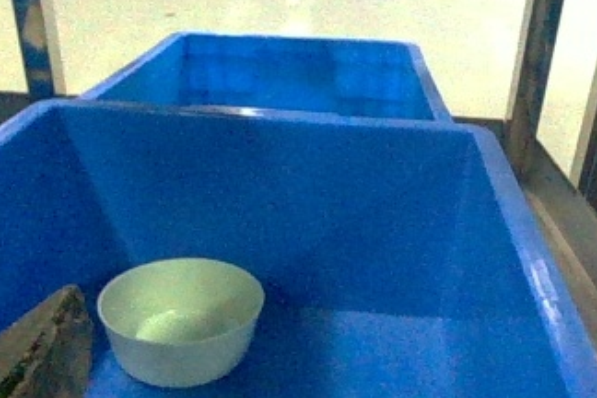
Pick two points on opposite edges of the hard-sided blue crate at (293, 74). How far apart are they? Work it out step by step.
Actual size: about 32.5 cm
Opposite edges: (125, 67), (431, 81)
Apparent size = sqrt((431 - 125)^2 + (81 - 67)^2) = 306 px
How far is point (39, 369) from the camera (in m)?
0.083
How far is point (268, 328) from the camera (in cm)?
59.3
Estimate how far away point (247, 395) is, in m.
0.520
